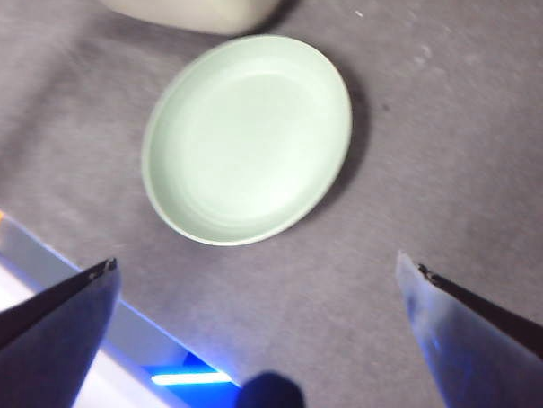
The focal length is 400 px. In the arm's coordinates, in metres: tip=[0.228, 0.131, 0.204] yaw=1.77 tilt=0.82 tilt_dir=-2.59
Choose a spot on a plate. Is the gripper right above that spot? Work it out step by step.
Plate: at (247, 138)
Spot straight below the gripper: (351, 317)
Gap right in the picture ≈ -0.083 m
Gap up in the picture ≈ 0.162 m
Picture right, in the arm's axes = (cos(yaw), sin(yaw)) = (cos(1.77), sin(1.77)) = (-0.198, 0.980)
Picture up, in the arm's axes = (-sin(yaw), cos(yaw)) = (-0.980, -0.198)
Move = gap right × picture right + gap up × picture up = -0.083 × (-0.198, 0.980) + 0.162 × (-0.980, -0.198) = (-0.142, -0.113) m
New position = tip + move = (0.228, 0.131) + (-0.142, -0.113) = (0.086, 0.018) m
Length of the move = √((-0.142)² + (-0.113)²) = 0.181 m
Lined up (within 0.02 m)? 0.181 ≥ 0.02, so no
